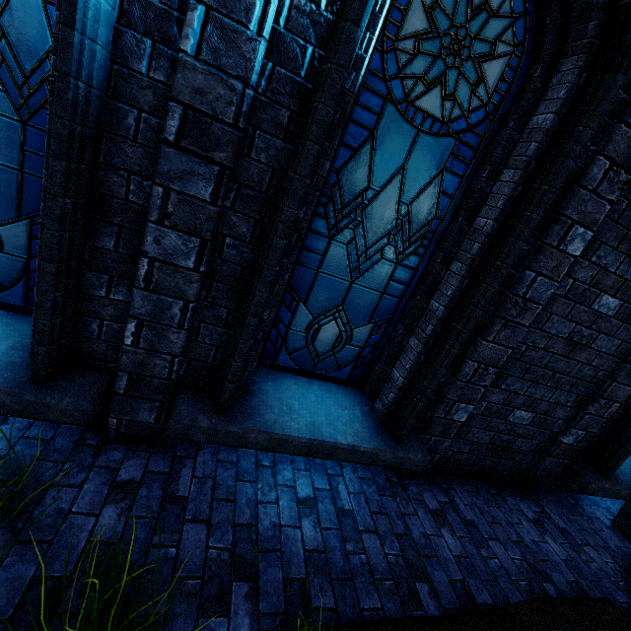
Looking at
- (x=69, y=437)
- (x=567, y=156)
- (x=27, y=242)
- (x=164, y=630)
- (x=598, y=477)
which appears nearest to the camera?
(x=164, y=630)

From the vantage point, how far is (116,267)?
222 centimetres

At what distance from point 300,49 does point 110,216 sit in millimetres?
1584

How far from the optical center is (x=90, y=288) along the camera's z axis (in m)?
2.25

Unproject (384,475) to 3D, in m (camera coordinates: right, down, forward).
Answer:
(0.77, 1.80, 3.54)

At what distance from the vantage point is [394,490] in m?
3.40

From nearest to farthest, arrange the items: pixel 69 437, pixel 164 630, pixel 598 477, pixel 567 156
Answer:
1. pixel 164 630
2. pixel 567 156
3. pixel 69 437
4. pixel 598 477

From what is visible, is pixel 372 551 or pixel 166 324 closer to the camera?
pixel 166 324

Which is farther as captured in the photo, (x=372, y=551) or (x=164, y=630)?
(x=372, y=551)

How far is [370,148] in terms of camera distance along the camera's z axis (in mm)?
2564

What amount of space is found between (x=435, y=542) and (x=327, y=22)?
4.19 meters

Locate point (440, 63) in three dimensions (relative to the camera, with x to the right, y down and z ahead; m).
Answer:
(0.95, -1.92, 2.40)

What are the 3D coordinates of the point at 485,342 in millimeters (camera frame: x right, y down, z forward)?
(1639, 261, 3041)

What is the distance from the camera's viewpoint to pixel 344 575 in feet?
7.97

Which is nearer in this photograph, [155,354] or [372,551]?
[155,354]

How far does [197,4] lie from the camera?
66.2 inches

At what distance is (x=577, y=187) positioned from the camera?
8.40ft

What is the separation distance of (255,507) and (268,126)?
2900 millimetres

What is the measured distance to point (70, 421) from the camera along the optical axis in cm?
224

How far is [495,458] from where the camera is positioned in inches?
156

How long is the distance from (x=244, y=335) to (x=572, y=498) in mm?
5387

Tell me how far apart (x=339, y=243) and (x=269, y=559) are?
8.44ft

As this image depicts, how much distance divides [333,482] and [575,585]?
2.64 metres
